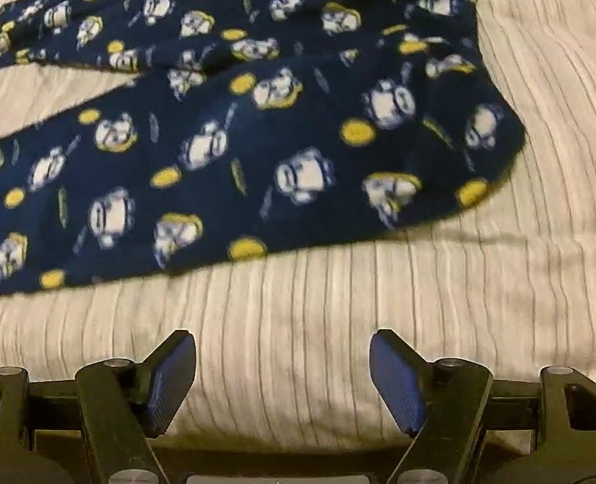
The surface at column 158, row 60 — depth? Roughly is fine.
About 58 cm

The surface at column 473, row 27 to the surface at column 270, row 429, how far? Roughly is fine.
About 48 cm

From this vantage point, how far off is the surface at column 473, row 27? Roughly is fine.
About 51 cm

If you stretched a string from the surface at column 318, row 392 straight to the surface at column 367, row 165, how long would it be? Roughly is fine.
About 20 cm

Say which is nearer to the lens: the surface at column 579, row 51 or the surface at column 270, row 429.
The surface at column 270, row 429

How far back from the lens is the surface at column 367, row 165? Roughly is fine.
About 44 cm

Please determine how far apart the surface at column 579, row 51 and the surface at column 298, row 264 are. Roughly is fine.
About 41 cm

